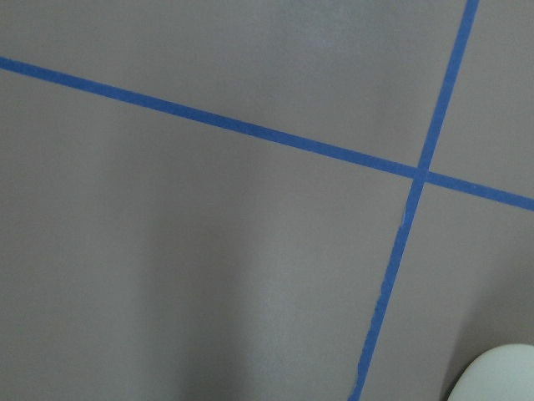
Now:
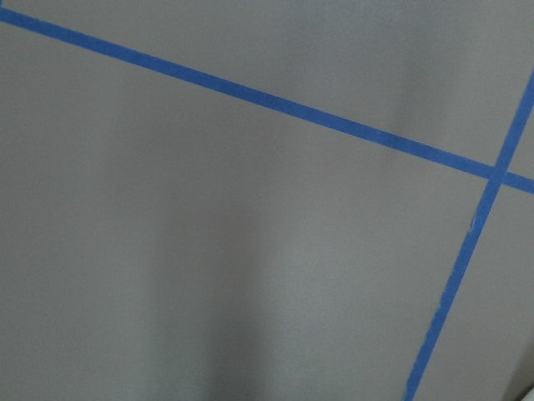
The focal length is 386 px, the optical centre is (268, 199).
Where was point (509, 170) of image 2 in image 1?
[430, 169]
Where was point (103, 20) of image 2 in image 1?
[70, 56]
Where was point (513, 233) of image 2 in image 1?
[439, 225]
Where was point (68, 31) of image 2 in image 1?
[39, 67]
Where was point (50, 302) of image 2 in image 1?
[27, 312]
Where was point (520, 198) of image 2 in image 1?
[442, 194]
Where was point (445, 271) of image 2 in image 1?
[383, 262]
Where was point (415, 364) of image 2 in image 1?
[363, 349]
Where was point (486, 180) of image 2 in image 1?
[411, 180]
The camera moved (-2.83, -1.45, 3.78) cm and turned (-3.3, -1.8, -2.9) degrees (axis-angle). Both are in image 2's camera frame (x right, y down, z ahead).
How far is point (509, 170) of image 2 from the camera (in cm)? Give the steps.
Same point in image 1: (430, 169)
Lens distortion: small
With the camera's turn undone = (430, 169) rotated by (3.3, 1.8, 2.9) degrees = (447, 155)
Disparity in x = 447 - 509 = -62 px
Pixels from centre = 447 - 268 = 179 px
Depth = (focal length × move right - pixels from centre × move ahead) / disparity = (386 × (-2.83) - 179 × 3.78) / (-62) = (-1092.38 - 676.62) / (-62) = -1769 / (-62) = 28.5 cm
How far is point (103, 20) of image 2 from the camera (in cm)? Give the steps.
Same point in image 1: (70, 56)
Lens distortion: small
With the camera's turn undone = (70, 56) rotated by (3.3, 1.8, 2.9) degrees = (89, 23)
Disparity in x = 89 - 103 = -14 px
Pixels from centre = 89 - 268 = -179 px
Depth = (focal length × move right - pixels from centre × move ahead) / disparity = (386 × (-2.83) - (-179) × 3.78) / (-14) = (-1092.38 - (-676.62)) / (-14) = -415.76 / (-14) = 29.7 cm
